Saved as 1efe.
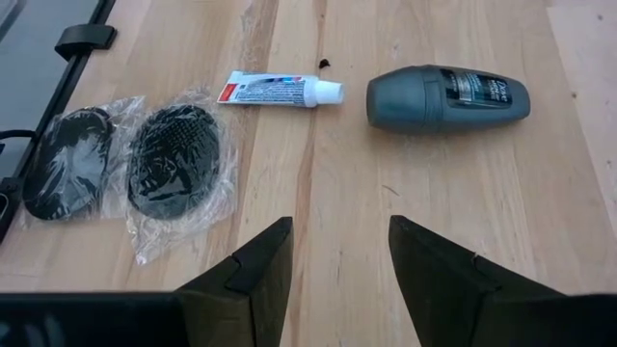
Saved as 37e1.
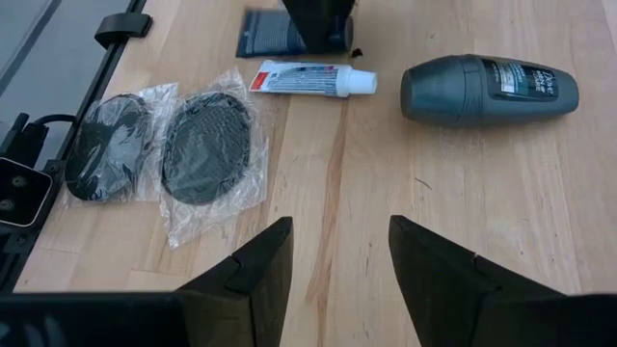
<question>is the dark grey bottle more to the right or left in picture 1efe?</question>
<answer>Right.</answer>
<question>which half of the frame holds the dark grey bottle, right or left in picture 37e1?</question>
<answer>Right.</answer>
